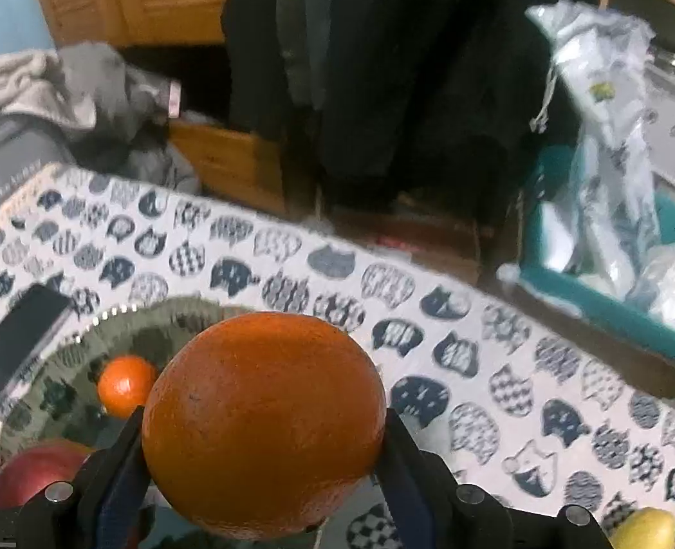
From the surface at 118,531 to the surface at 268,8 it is 58 cm.
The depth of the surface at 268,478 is 7 cm.
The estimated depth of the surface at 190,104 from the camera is 88 cm.
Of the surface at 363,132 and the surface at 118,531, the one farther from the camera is the surface at 363,132.
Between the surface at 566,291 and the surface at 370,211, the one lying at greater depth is the surface at 370,211.
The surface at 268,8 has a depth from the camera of 45 cm.
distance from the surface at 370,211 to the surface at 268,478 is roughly 75 cm
